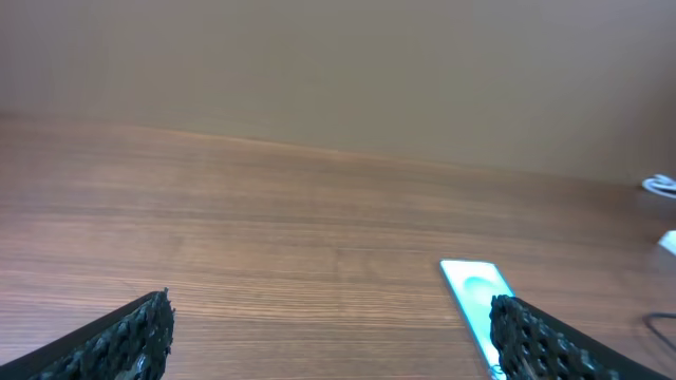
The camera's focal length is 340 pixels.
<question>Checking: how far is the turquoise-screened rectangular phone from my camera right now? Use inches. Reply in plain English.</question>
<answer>About 14.8 in.</answer>
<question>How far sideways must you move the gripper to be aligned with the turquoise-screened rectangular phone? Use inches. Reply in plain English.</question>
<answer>5.9 in to the right, more or less.</answer>
